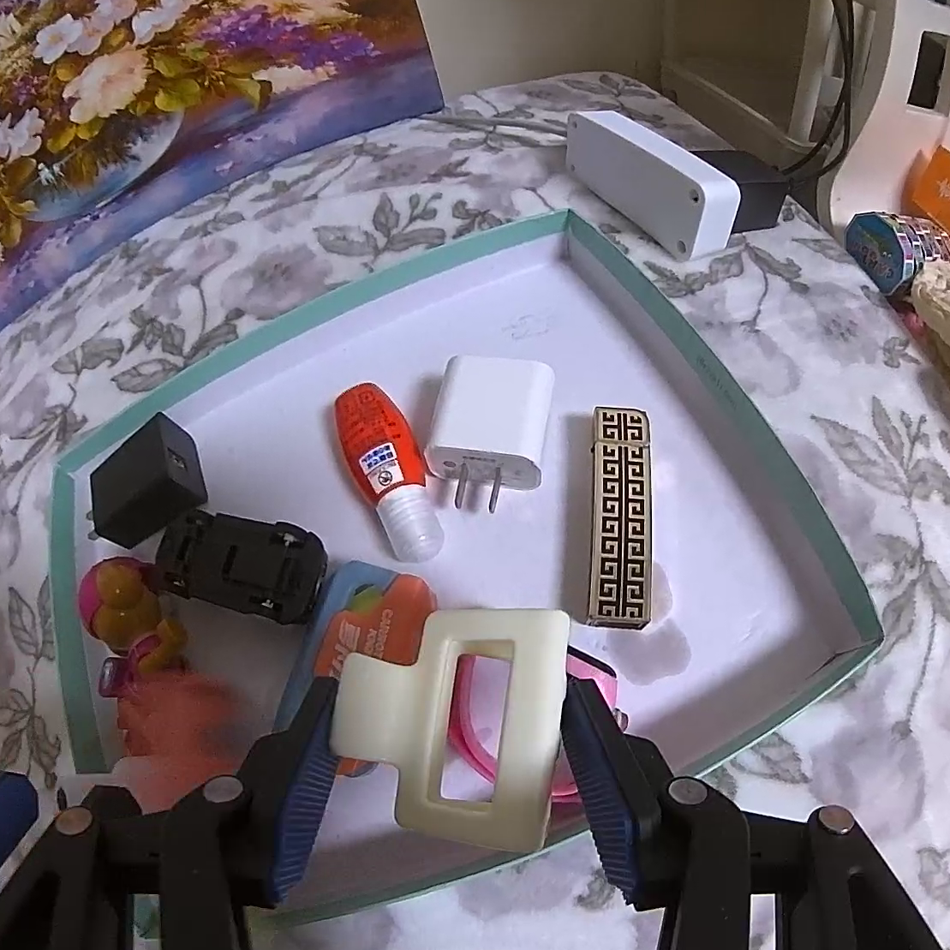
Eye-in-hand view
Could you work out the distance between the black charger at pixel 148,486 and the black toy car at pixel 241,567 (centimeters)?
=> Roughly 6.5 centimeters.
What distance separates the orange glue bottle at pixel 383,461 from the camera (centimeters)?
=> It's roughly 18.8 centimeters from the lens.
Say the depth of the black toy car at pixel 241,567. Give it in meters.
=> Estimated at 0.176 meters.
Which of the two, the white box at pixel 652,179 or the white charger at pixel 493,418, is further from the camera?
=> I'd go with the white box.
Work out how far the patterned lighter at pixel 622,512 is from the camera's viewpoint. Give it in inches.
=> The patterned lighter at pixel 622,512 sits about 6.8 inches away.
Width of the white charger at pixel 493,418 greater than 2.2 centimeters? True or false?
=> true
